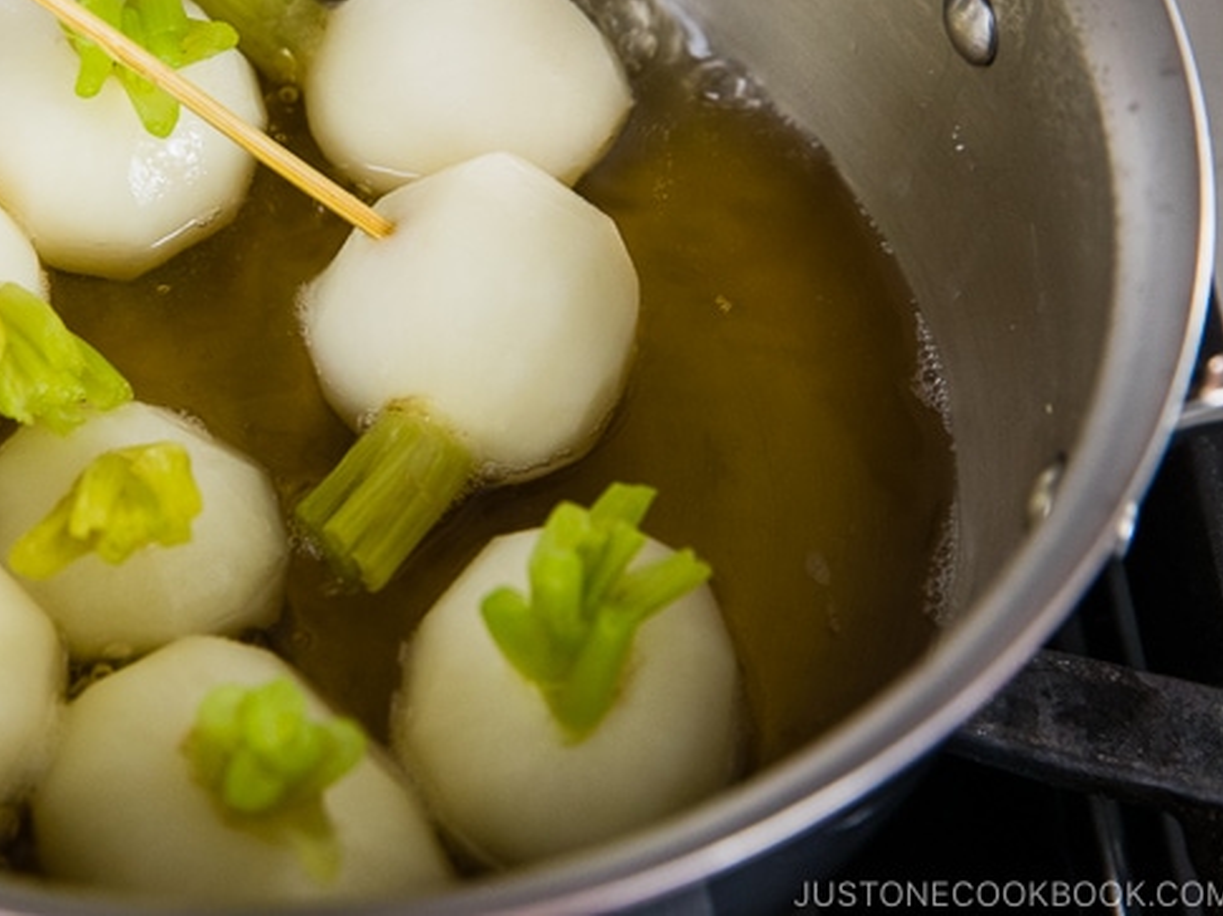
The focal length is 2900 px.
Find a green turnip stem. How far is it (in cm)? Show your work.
Position in the image: (586, 604)
Edges: (543, 697), (641, 488)
Size in the image = sqrt((641 - 543)^2 + (697 - 488)^2) = 231 px
True size: about 3.5 cm
Distance from the camera = focal length * true size / size in the image = 2900 * 3.5 / 231 = 43.9 cm
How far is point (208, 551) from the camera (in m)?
0.481
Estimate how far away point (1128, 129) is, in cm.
45.0
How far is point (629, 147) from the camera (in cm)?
56.3
